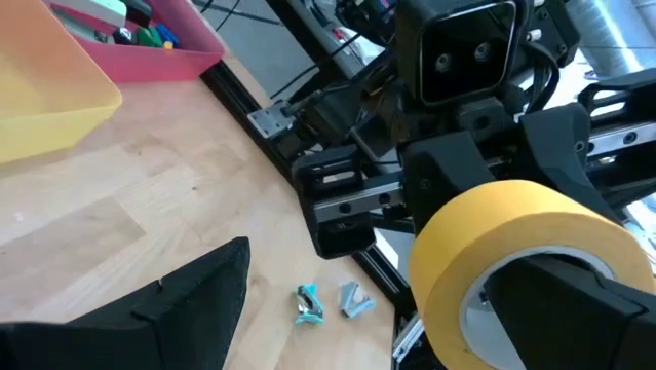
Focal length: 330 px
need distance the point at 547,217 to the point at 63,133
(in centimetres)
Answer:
33.6 centimetres.
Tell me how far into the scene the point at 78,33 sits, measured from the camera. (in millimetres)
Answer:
379 millimetres.
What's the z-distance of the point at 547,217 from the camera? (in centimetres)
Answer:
7.6 centimetres.
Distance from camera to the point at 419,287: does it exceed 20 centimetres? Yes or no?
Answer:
No.
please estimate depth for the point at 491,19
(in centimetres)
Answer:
14.5 centimetres.
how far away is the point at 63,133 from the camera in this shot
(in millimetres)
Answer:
272 millimetres.
